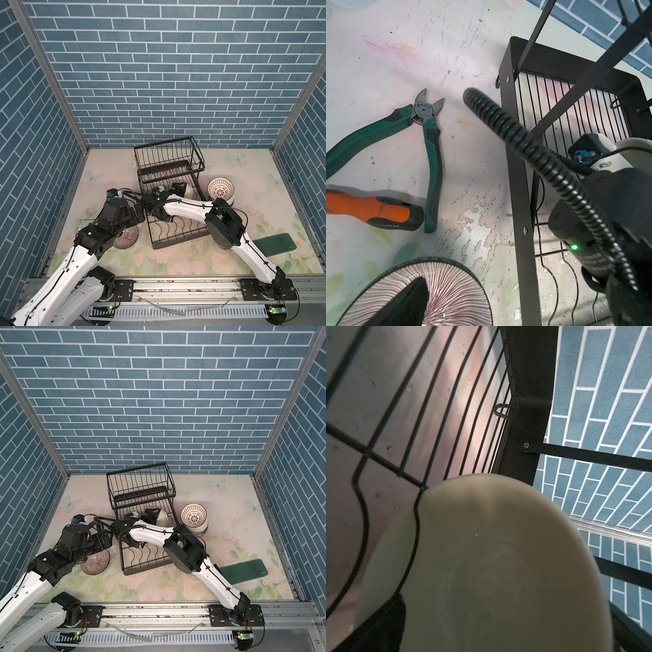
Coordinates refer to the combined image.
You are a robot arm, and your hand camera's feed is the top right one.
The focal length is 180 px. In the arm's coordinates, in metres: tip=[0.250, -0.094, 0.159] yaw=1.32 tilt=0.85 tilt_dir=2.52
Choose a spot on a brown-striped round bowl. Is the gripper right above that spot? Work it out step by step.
Brown-striped round bowl: pixel (453, 291)
Going straight down, the gripper lands at: (465, 259)
Gap right in the image ≈ -0.015 m
Gap up in the image ≈ -0.026 m
Image right, in the arm's axes = (cos(yaw), sin(yaw)) = (cos(1.32), sin(1.32)) = (0.248, 0.969)
Image up, in the arm's axes = (-sin(yaw), cos(yaw)) = (-0.969, 0.248)
Move = gap right × image right + gap up × image up = -0.015 × (0.248, 0.969) + (-0.026) × (-0.969, 0.248) = (0.021, -0.021) m
New position = tip + move = (0.250, -0.094) + (0.021, -0.021) = (0.271, -0.115) m
Distance to move = √(0.021² + (-0.021)²) = 0.030 m
Lined up (within 0.02 m)? 0.030 ≥ 0.02, so no
